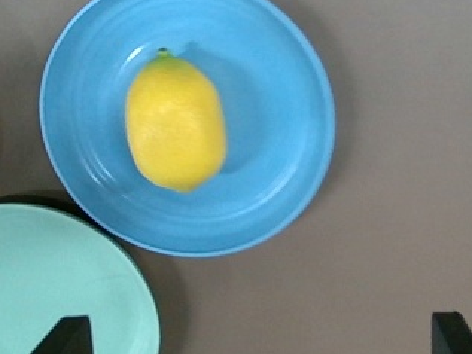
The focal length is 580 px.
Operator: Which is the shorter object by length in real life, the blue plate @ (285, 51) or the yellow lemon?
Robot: yellow lemon
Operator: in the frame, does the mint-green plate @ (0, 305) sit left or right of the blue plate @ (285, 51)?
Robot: left
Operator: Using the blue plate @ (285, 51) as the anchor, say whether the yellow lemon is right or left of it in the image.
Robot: left
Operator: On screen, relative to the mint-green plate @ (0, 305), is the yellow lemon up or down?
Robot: up
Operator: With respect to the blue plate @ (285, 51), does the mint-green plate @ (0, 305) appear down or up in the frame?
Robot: down
